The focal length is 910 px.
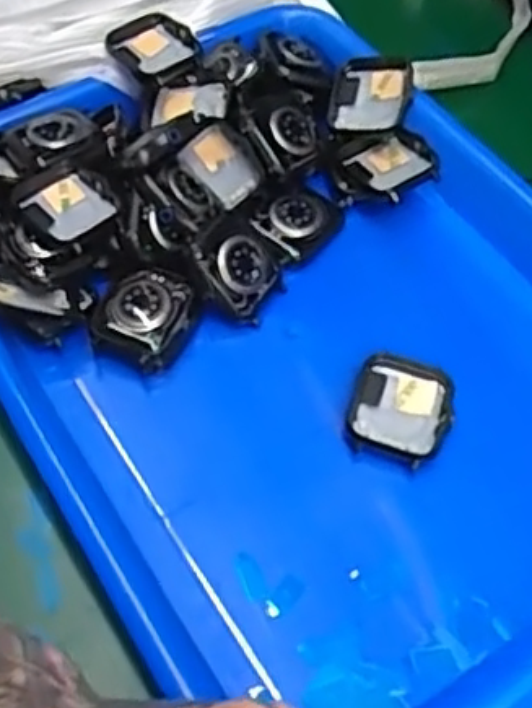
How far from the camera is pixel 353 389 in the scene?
0.385 m

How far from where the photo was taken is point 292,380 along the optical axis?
39.0 cm

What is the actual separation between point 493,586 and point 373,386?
8.9 centimetres

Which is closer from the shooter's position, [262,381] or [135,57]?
[262,381]

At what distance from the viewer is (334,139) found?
1.455 ft

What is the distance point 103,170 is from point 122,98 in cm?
6.6

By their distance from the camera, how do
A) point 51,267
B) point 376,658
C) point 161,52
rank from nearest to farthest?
point 376,658 → point 51,267 → point 161,52

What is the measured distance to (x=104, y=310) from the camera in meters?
0.381

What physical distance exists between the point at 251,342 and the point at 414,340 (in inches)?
2.77

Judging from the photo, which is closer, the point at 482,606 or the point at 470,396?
the point at 482,606

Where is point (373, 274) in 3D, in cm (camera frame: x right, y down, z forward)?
(4.8, -3.7, 42.0)

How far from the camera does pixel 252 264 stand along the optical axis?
393 millimetres

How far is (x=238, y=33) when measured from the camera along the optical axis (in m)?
0.468

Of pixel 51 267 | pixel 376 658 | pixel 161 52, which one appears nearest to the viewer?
pixel 376 658

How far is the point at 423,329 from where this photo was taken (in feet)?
1.342

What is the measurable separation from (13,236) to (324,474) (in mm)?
166

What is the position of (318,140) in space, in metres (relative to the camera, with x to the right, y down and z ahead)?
(0.024, -0.102, 0.438)

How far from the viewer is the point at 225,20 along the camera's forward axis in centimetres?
46.9

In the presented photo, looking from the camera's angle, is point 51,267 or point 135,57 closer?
point 51,267

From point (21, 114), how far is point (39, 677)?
10.88 inches

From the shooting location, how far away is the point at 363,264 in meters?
0.422

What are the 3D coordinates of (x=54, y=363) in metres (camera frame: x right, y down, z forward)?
(-0.092, 0.004, 0.386)

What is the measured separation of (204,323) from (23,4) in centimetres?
18.9
